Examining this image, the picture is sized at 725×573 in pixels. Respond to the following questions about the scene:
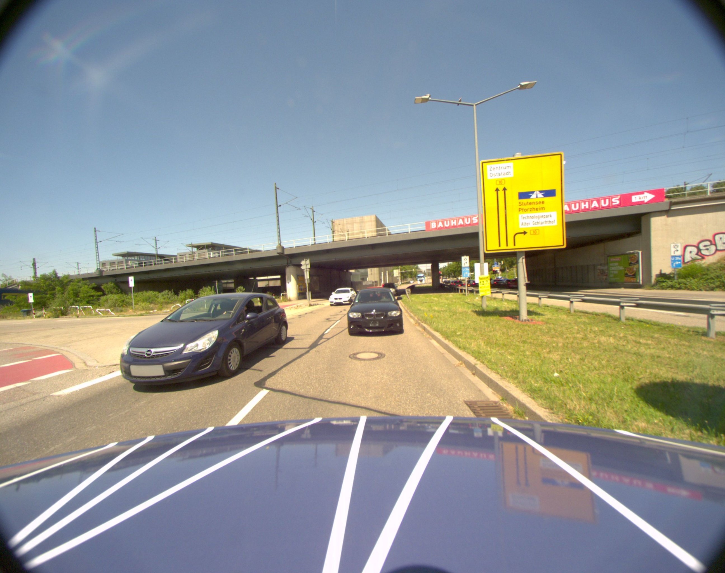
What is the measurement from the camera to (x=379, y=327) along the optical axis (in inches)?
294

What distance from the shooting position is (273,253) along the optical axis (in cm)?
3360

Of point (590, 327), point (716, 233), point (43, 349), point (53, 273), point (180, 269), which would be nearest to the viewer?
point (590, 327)

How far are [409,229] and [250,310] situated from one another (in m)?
23.2

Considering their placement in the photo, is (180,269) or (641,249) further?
(180,269)

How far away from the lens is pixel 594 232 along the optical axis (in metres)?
22.9

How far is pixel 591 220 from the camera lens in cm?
2295

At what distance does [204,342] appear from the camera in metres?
4.18

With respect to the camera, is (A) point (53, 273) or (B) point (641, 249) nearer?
(B) point (641, 249)

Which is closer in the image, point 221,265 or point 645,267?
point 645,267

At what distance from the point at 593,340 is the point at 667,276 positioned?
76.1 ft

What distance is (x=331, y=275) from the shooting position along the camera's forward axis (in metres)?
47.7

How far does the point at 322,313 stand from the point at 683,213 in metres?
28.1

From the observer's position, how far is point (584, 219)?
21389 millimetres

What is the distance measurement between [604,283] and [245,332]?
3372cm

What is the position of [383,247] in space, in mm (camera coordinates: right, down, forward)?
(2383, -5003, 30225)

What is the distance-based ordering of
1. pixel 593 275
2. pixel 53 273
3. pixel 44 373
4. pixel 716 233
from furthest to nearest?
pixel 53 273 → pixel 593 275 → pixel 716 233 → pixel 44 373

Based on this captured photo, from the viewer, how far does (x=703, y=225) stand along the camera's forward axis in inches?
748

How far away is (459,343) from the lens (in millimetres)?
5886

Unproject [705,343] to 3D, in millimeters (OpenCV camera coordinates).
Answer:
(7242, 1145, 5406)

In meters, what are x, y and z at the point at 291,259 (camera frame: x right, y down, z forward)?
(-10.06, -4.12, 35.28)

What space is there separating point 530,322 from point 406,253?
21.0 m

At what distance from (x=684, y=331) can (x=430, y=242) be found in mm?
22646
